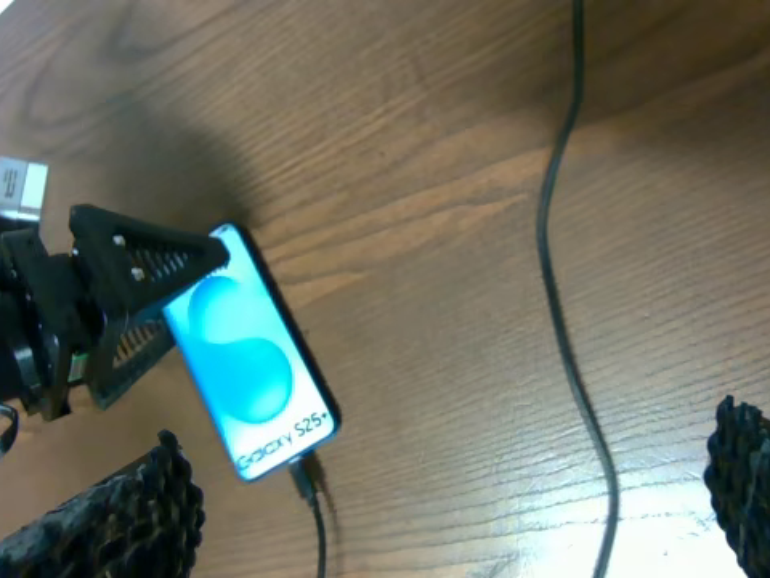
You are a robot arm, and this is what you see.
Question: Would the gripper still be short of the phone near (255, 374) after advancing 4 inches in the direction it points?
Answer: Yes.

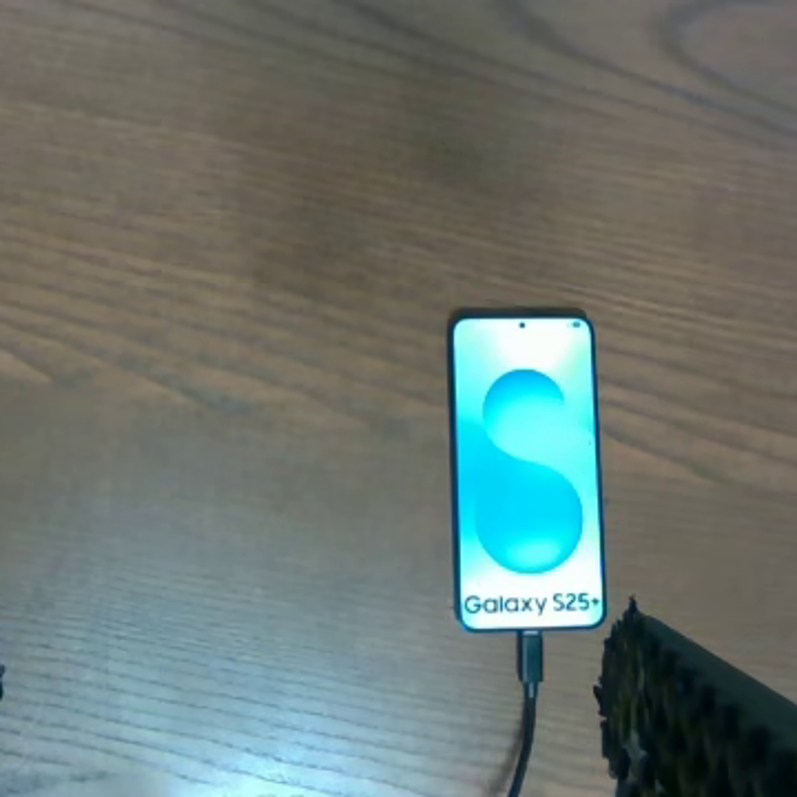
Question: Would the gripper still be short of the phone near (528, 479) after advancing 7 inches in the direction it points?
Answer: Yes.

